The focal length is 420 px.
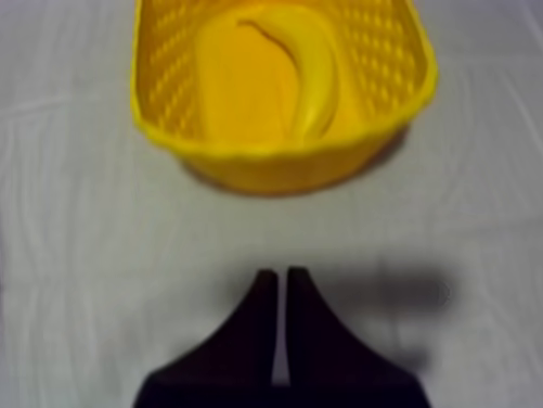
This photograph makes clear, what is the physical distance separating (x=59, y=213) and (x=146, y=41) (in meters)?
0.157

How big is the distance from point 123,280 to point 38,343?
0.296 ft

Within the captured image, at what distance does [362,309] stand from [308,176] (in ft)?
0.331

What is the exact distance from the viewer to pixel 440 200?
0.304 m

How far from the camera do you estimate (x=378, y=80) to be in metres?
0.300

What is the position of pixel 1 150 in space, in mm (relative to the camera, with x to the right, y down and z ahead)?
(-253, -50, 334)

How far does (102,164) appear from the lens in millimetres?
323

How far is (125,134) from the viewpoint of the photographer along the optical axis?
331mm

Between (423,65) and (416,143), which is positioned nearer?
(423,65)

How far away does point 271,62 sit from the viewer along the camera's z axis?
0.342m

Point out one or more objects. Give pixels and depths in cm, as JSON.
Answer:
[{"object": "banana", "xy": [318, 76], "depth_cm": 33.0}]

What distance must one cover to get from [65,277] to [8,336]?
0.075 metres

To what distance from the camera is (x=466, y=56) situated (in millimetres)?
347

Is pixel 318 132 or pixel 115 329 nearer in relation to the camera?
pixel 115 329

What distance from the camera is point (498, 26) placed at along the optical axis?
0.361 meters

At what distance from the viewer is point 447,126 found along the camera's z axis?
0.324m

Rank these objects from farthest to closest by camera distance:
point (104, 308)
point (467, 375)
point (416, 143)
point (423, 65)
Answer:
point (416, 143) > point (104, 308) > point (467, 375) > point (423, 65)

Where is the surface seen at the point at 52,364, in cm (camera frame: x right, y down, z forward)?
(-16.8, 12.1, 27.4)
